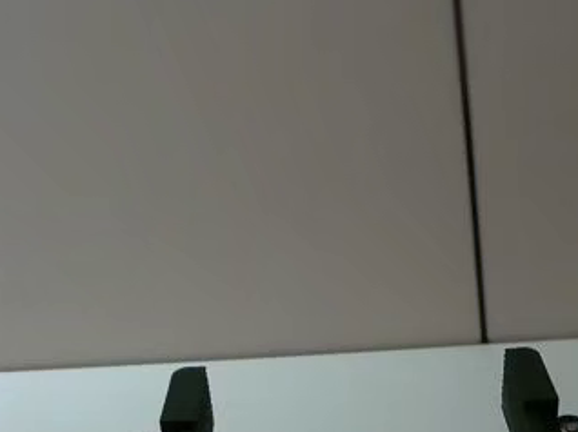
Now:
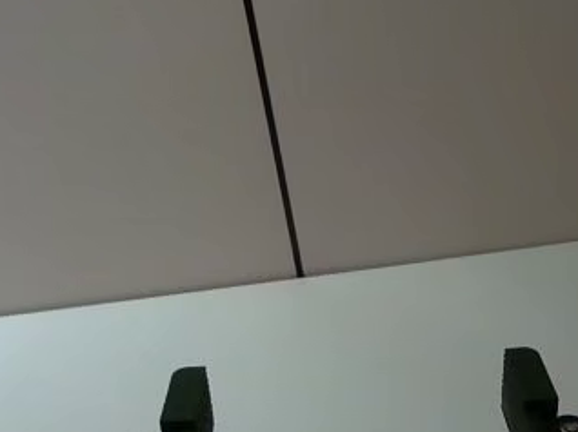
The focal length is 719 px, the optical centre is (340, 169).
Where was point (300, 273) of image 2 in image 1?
[484, 339]
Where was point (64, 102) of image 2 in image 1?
[262, 156]
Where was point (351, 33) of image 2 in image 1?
[569, 95]
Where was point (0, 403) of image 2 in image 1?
out of view
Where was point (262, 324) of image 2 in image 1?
[446, 392]
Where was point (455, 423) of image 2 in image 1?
out of view
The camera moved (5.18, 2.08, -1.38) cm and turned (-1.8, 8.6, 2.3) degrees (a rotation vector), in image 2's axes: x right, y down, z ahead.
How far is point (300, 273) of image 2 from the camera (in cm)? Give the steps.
Match in image 1: (484, 339)
Lens distortion: small
Without the rotation = (484, 339) rotated by (1.8, -8.6, -2.3) degrees = (380, 309)
Parallax in x = 380 − 300 = 80 px
Pixels from centre = 380 − 340 = 40 px
Depth = (focal length × move right − pixels from centre × move ahead) ÷ parallax = (719 × 5.18 − 40 × (-1.38)) ÷ 80 = (3724.42 − (-55.2)) ÷ 80 = 3779.62 ÷ 80 = 47.2 cm
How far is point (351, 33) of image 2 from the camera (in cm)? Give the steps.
Match in image 1: (569, 95)
Lens distortion: small
Without the rotation = (569, 95) rotated by (1.8, -8.6, -2.3) degrees = (452, 68)
Parallax in x = 452 − 351 = 101 px
Pixels from centre = 452 − 340 = 112 px
Depth = (focal length × move right − pixels from centre × move ahead) ÷ parallax = (719 × 5.18 − 112 × (-1.38)) ÷ 101 = (3724.42 − (-154.56)) ÷ 101 = 3878.98 ÷ 101 = 38.4 cm
